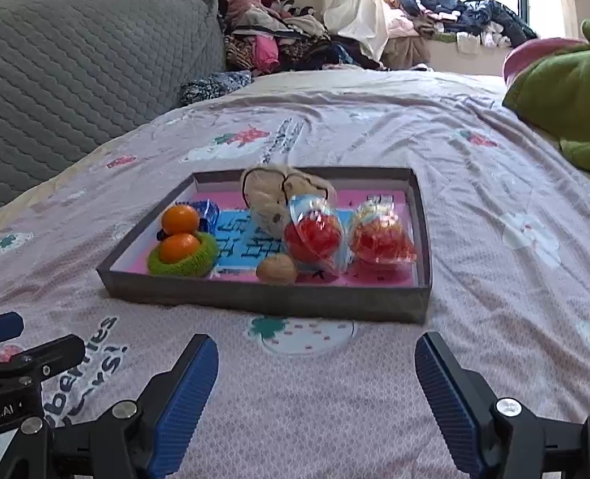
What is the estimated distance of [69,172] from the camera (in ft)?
2.29

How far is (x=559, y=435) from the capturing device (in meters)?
0.06

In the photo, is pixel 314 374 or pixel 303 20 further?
pixel 303 20

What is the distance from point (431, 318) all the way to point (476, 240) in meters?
0.12

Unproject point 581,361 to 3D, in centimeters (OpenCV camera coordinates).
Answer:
(19.2, 8.2, 16.4)

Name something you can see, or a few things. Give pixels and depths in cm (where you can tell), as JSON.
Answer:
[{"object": "walnut", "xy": [276, 269], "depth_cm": 27.5}, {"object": "grey quilted headboard", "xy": [12, 96]}, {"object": "plush toy", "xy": [269, 192], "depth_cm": 35.7}, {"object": "grey box tray", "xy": [266, 299], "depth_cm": 25.9}]

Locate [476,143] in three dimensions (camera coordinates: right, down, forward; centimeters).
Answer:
(30.8, -16.7, 52.0)

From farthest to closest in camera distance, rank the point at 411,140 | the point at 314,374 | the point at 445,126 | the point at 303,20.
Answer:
1. the point at 303,20
2. the point at 445,126
3. the point at 411,140
4. the point at 314,374

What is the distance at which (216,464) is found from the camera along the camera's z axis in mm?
155

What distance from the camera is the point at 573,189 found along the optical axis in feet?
1.12

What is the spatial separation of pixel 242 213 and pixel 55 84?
2.648 ft

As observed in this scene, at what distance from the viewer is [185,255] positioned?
31.0 centimetres

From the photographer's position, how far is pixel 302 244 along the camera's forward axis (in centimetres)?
27.1

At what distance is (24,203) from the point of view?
57.3cm

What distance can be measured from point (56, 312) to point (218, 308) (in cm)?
18.3

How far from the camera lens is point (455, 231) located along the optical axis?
1.082 ft

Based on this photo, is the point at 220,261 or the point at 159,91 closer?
the point at 220,261

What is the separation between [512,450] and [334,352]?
17.1cm
